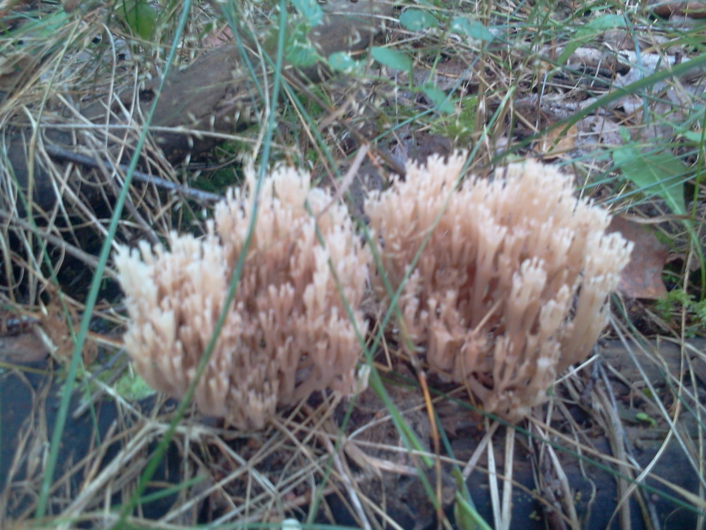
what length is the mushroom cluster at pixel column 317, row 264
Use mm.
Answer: approximately 138 mm
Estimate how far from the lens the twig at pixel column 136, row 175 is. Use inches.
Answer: approximately 9.1 in
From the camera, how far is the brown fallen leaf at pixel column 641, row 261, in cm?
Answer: approximately 24.0 cm
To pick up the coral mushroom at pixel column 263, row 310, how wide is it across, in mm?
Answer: approximately 67 mm
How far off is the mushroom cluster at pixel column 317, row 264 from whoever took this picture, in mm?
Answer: approximately 160 mm
